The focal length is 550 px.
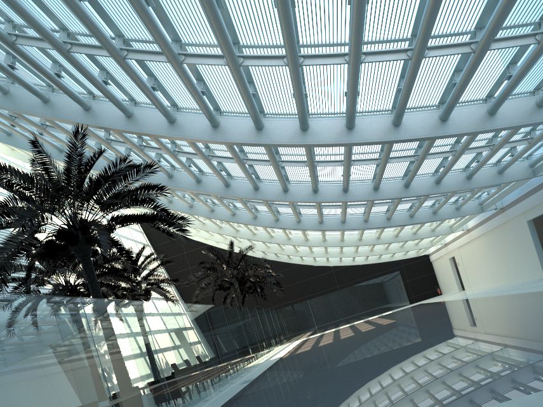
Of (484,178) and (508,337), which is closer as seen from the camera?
(508,337)

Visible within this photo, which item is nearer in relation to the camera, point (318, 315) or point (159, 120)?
point (159, 120)

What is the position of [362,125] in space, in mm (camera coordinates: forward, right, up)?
(12053, 1907, 1582)

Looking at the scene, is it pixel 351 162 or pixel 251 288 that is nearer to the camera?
pixel 351 162

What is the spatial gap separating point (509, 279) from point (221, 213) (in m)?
13.4

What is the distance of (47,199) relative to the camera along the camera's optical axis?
1275 cm

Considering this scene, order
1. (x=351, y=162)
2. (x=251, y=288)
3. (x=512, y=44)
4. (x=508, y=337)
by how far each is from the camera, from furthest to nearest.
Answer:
1. (x=251, y=288)
2. (x=351, y=162)
3. (x=512, y=44)
4. (x=508, y=337)

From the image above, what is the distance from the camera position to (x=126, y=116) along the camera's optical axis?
41.7 feet

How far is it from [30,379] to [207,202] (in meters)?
18.4

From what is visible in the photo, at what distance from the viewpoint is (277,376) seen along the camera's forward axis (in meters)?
14.2

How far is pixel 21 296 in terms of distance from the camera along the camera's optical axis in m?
7.45

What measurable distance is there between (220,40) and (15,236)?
633 centimetres

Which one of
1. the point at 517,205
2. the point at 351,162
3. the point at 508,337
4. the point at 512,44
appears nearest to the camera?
the point at 508,337

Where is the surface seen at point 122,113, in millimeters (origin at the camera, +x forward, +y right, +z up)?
(12730, -3225, 1877)

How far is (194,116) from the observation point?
1252 centimetres

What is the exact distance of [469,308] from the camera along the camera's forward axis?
17545 millimetres

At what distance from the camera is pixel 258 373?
59.0ft

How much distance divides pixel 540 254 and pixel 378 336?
25.3 ft

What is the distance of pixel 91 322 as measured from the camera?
9172 millimetres

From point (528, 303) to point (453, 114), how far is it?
4885 mm

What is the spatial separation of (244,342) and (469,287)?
1654 cm

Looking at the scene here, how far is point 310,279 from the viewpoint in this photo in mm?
42219

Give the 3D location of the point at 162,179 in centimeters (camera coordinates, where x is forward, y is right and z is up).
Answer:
(1878, -355, 74)
